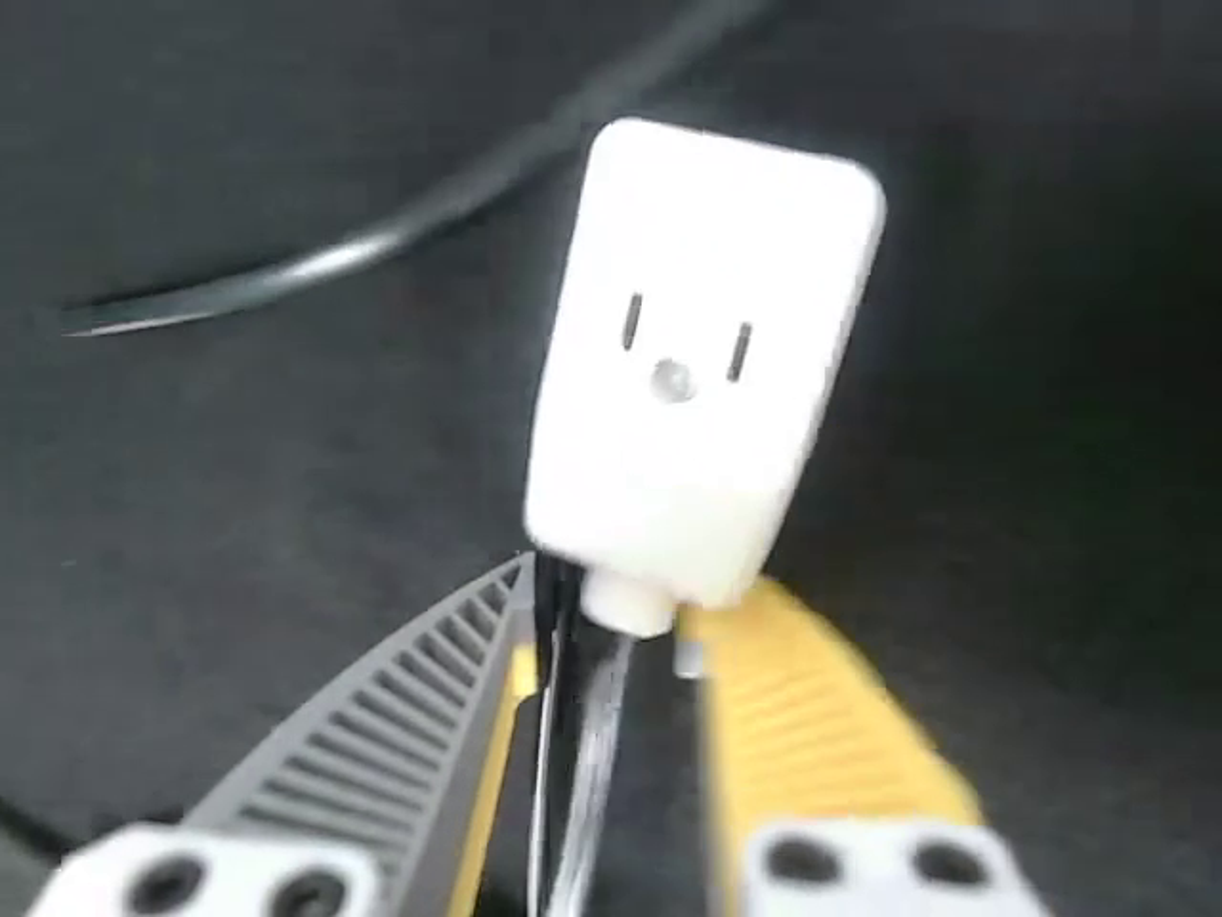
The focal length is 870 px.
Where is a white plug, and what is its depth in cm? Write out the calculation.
Position in the image: (722, 253)
Opposite edges: (548, 357), (819, 414)
Apparent size = √((819 − 548)² + (414 − 357)²) = 277 px
True size ≈ 2.6 cm
Depth = focal length × true size / apparent size = 870 × 2.6 / 277 = 8.2 cm
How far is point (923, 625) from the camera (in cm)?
10.4
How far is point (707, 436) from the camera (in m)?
0.082
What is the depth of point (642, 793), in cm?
12.3
